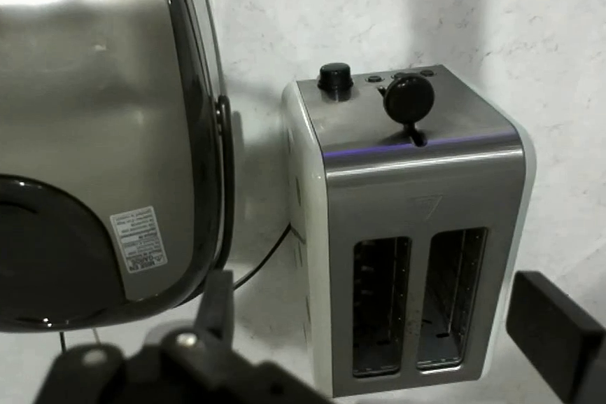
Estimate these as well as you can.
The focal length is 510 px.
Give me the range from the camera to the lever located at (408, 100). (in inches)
12.9 inches
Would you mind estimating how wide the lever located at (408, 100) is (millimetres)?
32 millimetres
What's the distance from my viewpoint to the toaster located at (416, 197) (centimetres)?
33.1 centimetres
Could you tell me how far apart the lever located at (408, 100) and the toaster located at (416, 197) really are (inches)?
2.4 inches
